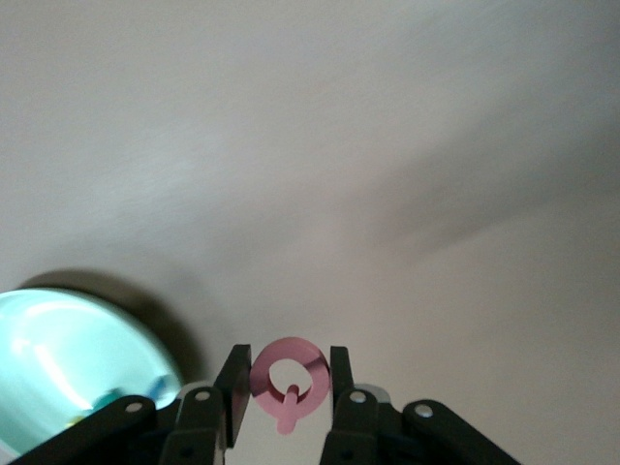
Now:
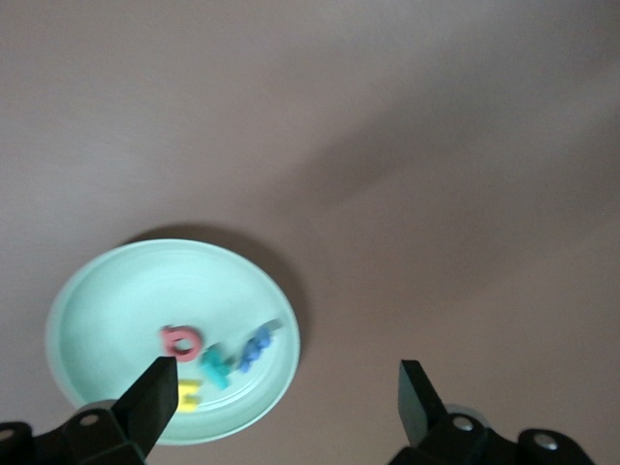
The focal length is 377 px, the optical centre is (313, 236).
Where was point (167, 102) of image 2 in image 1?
[35, 150]
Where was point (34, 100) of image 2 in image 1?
out of view
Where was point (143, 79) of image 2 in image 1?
[10, 128]
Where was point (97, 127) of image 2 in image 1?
out of view
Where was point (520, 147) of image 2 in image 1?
[449, 202]
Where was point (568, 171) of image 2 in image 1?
[522, 234]
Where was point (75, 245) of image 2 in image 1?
out of view
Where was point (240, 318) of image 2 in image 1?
[133, 367]
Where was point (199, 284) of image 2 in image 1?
[89, 330]
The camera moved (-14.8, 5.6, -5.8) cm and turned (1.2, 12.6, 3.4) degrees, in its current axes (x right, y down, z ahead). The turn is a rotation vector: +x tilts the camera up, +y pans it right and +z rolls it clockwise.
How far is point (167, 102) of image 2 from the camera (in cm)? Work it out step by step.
Match in image 1: (35, 150)
Lens distortion: small
With the camera's turn undone = (35, 150) rotated by (-1.2, -12.6, -3.4) degrees = (-125, 163)
Disparity in x = -125 − 167 = -292 px
Pixels from centre = -125 − 313 = -438 px
Depth = (focal length × move right − pixels from centre × move ahead) ÷ disparity = (377 × (-14.8) − (-438) × (-5.8)) ÷ (-292) = (-5579.6 − 2540.4) ÷ (-292) = -8120 ÷ (-292) = 27.8 cm
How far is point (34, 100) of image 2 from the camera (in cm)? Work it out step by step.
Match in image 1: out of view, so can't triangulate
Depth ≈ 26.5 cm
